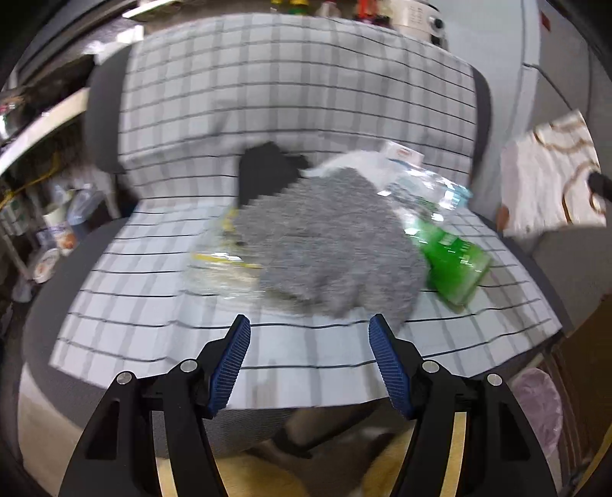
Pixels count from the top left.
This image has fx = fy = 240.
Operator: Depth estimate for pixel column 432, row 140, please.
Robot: It's about 37.2 cm away.
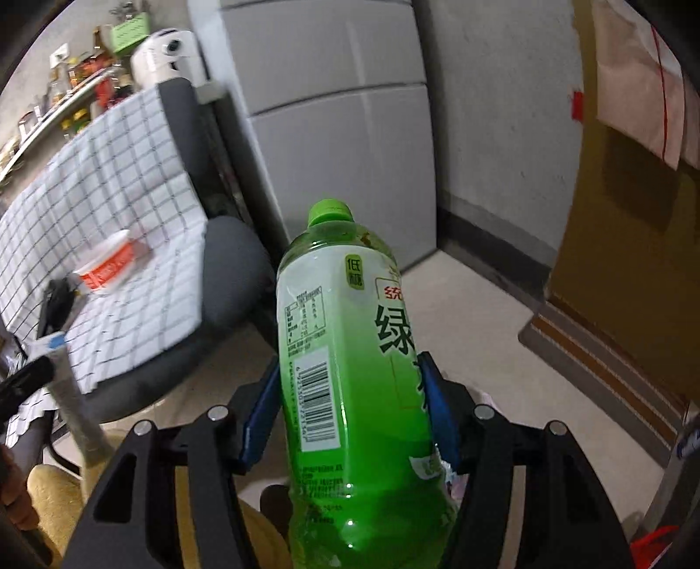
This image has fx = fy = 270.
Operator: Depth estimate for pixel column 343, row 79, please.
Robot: It's about 46.0 cm away.
